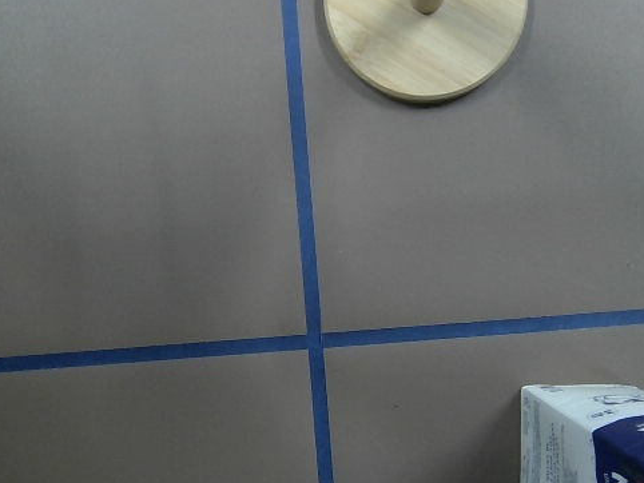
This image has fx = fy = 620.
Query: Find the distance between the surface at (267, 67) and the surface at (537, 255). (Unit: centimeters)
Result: 20.9 centimeters
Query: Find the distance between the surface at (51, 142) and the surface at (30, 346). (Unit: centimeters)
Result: 13.2 centimeters
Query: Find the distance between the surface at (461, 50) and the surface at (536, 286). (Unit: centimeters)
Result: 15.5 centimeters
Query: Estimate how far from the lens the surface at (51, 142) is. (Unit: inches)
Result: 15.8 inches
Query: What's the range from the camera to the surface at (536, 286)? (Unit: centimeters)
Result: 39.5 centimeters
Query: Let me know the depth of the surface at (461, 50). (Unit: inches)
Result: 15.3 inches
